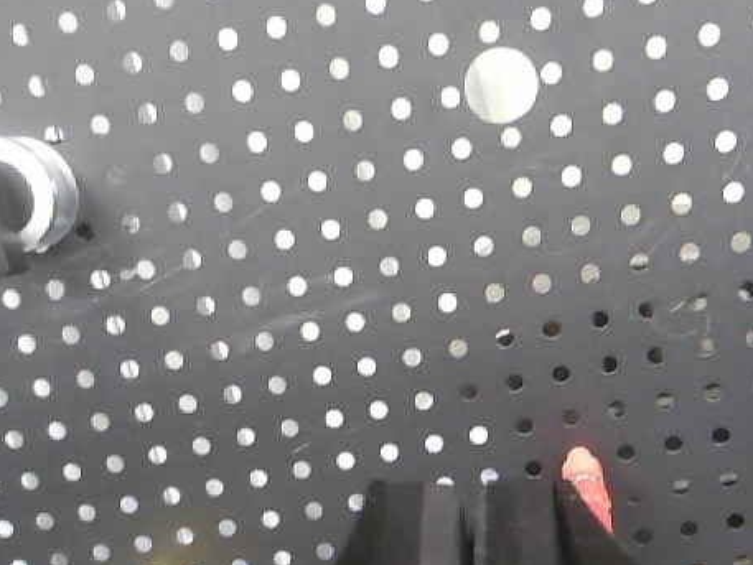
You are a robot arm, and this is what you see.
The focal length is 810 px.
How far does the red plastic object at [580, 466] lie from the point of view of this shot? 278 millimeters
